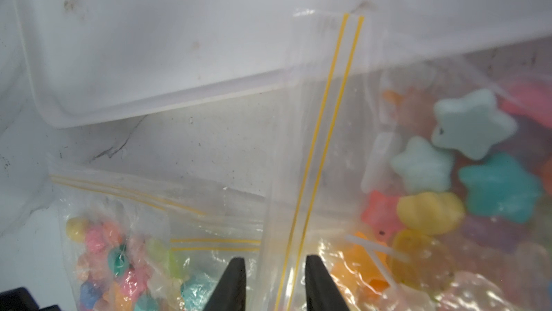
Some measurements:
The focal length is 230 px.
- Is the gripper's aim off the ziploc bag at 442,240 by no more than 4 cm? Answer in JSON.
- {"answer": false}
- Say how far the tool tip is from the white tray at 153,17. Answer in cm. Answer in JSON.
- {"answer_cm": 15.9}
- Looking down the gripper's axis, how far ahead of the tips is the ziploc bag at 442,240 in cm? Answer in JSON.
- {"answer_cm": 0.6}
